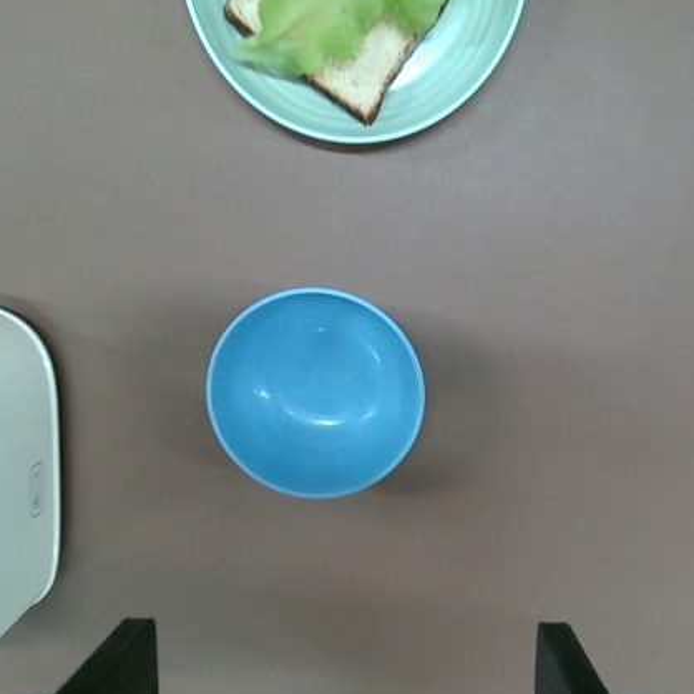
Looking at the wrist feed, should the fingers be moved up or down to point at the blue bowl located at (316, 386)? Answer in a sentence.
From the wrist cam's viewpoint, getting the tool on the blue bowl located at (316, 386) means going up.

Is the blue bowl located at (316, 386) beyond where the jaws end up after a 20 centimeters advance along their pointing direction?
Yes

Identify whether the blue bowl located at (316, 386) is left or right of the gripper in the image. Answer in a sentence.
Relative to the gripper, the blue bowl located at (316, 386) is on the left.

